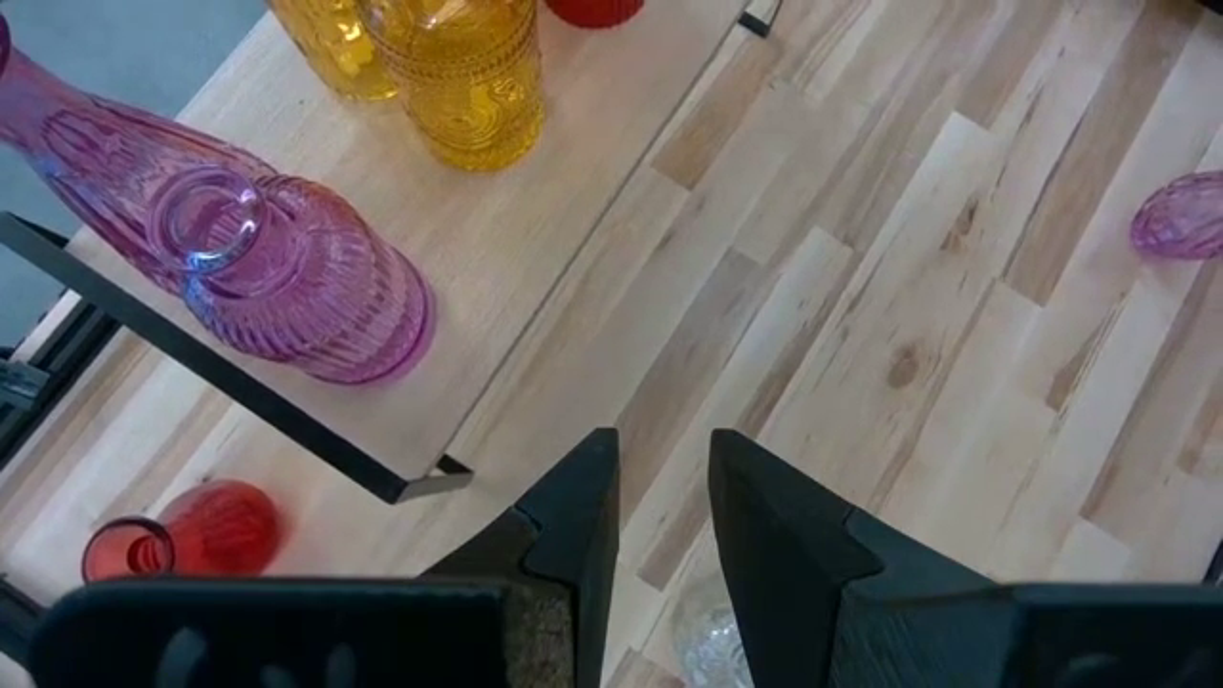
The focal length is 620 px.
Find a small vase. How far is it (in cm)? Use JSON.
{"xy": [214, 534], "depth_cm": 34.0}
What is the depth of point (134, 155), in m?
0.192
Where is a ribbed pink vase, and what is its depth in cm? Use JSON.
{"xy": [1178, 220], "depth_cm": 43.2}
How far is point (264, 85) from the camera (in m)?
0.298
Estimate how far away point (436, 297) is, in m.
0.286
